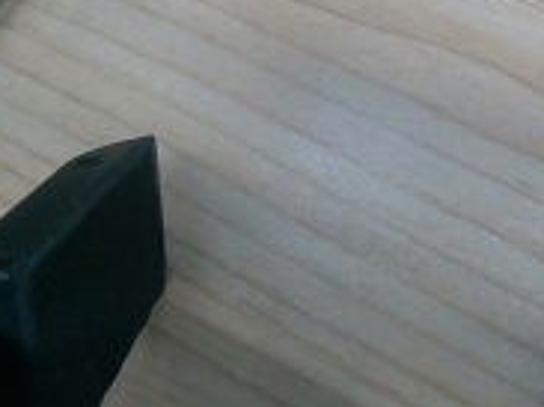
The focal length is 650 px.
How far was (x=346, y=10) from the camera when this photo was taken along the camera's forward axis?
0.399 feet

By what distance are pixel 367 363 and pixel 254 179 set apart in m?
0.035

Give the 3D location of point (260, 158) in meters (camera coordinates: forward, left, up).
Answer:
(0.111, 0.002, 0.008)

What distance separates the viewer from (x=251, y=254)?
105 millimetres

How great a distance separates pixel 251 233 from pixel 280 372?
22 mm

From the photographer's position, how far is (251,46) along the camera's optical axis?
0.121 m

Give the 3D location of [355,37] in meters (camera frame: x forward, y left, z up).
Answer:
(0.119, -0.016, 0.031)

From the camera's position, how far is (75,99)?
120 mm

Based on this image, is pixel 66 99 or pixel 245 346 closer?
pixel 245 346

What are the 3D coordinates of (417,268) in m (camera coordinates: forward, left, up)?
(0.101, -0.023, -0.010)

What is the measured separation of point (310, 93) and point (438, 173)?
27 mm

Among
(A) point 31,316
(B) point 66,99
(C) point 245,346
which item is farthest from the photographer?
(B) point 66,99

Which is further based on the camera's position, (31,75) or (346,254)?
(31,75)

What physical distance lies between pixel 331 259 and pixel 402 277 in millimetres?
12

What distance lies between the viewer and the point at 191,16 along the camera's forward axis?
125 millimetres

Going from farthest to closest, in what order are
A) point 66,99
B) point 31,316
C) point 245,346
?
point 66,99
point 245,346
point 31,316

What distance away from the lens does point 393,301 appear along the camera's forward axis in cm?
9.9

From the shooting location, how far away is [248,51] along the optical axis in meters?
0.120

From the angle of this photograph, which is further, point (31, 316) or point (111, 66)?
point (111, 66)

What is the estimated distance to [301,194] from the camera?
0.108 metres

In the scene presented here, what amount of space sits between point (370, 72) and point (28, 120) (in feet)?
0.202

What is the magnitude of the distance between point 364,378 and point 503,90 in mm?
56

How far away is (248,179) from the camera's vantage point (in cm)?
11.0
